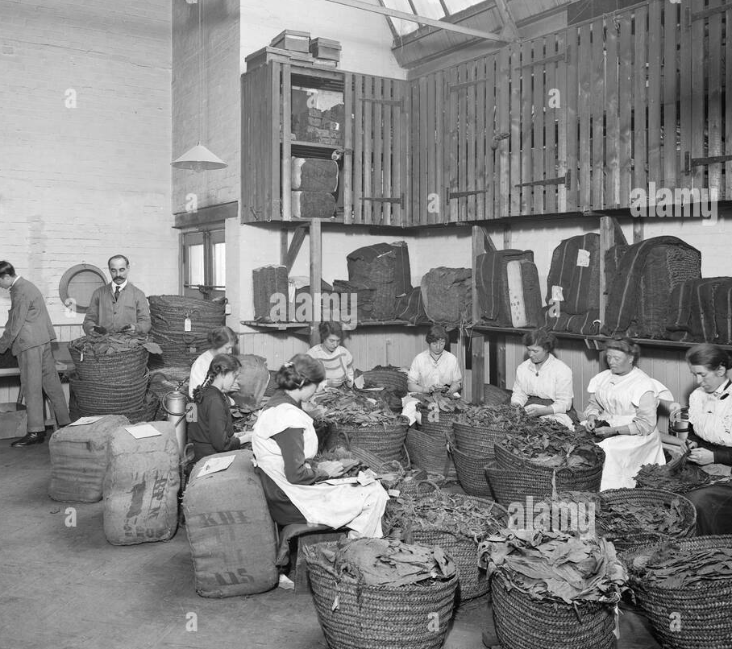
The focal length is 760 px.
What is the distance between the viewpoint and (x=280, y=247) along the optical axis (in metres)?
9.56

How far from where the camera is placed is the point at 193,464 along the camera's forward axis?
19.8 feet

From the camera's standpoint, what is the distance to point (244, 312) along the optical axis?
9240 mm

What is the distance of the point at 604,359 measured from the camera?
740 cm

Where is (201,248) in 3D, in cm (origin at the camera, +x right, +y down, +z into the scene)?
(-228, -106, 1052)

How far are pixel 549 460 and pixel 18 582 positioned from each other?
12.1ft

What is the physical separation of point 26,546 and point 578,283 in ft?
17.8

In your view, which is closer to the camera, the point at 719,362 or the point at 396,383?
the point at 719,362

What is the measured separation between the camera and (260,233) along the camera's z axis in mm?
9413

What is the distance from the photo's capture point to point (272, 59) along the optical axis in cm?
875

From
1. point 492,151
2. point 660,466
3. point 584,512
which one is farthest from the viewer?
point 492,151

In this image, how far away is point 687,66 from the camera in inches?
258

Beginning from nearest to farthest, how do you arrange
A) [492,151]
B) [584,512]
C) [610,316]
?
[584,512] → [610,316] → [492,151]

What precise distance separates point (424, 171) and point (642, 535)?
5.86 metres

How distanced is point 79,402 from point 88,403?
14 centimetres

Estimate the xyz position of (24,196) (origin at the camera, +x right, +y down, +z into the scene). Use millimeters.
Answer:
(-4533, -1697, 9910)

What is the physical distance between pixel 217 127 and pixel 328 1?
6.75 feet

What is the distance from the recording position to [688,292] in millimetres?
6626

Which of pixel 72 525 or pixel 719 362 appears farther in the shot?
pixel 72 525

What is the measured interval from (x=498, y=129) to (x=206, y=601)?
585cm

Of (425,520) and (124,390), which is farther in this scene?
(124,390)

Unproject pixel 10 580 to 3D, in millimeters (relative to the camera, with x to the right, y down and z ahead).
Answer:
(-2337, 1681, 4828)

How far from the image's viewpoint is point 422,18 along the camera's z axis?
854cm
